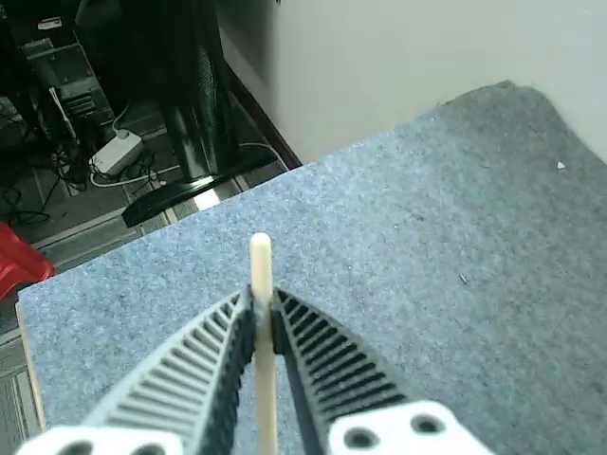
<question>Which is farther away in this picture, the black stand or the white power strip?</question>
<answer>the white power strip</answer>
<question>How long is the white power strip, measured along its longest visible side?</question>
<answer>around 16.9 cm</answer>
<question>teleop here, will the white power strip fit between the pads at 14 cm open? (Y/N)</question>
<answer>Y</answer>
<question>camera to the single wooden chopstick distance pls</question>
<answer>around 12.5 cm</answer>
